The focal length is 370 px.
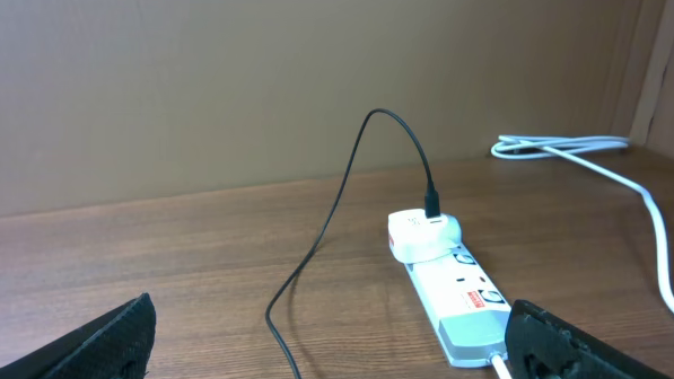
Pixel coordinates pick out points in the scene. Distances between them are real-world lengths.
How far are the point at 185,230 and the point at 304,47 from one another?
321 millimetres

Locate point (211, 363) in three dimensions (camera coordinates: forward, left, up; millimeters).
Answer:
(312, 107, -149)

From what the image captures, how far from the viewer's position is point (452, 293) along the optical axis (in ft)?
1.055

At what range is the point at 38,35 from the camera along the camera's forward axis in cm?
51.0

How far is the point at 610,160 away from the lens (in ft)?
1.874

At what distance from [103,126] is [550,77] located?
0.724 m

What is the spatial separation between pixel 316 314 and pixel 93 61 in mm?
497

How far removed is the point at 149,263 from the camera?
18.05 inches

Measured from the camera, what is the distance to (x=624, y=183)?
501 millimetres

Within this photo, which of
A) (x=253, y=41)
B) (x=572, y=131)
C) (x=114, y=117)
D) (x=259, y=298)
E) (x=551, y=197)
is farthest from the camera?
(x=572, y=131)

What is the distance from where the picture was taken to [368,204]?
532mm

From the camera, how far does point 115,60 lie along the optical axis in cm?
53.2

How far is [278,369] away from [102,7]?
1.743 ft

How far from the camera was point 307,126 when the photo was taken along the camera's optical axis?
23.66 inches

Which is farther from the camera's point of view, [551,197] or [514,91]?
[514,91]

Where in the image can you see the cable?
(327, 220)

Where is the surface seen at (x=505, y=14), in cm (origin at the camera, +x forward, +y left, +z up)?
(54.3, -25.1, 26.3)

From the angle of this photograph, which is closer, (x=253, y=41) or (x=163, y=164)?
(x=253, y=41)
